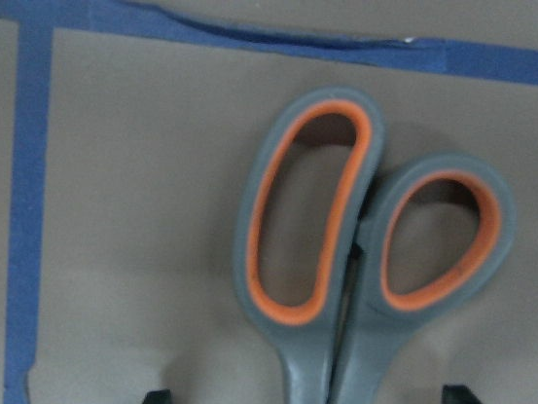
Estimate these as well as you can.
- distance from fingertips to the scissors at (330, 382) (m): 0.026
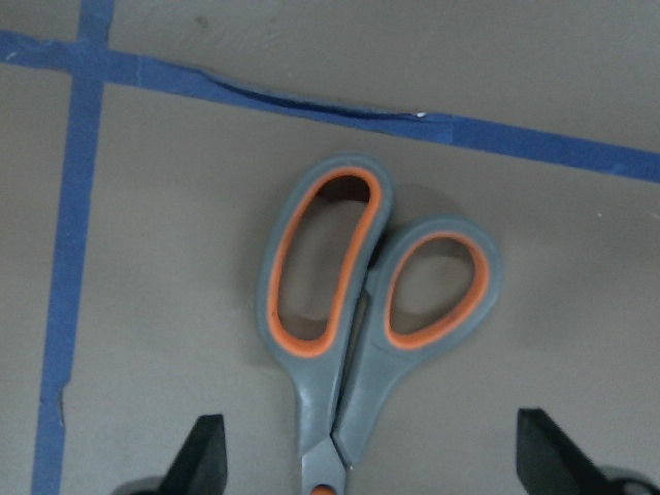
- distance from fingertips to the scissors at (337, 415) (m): 0.011
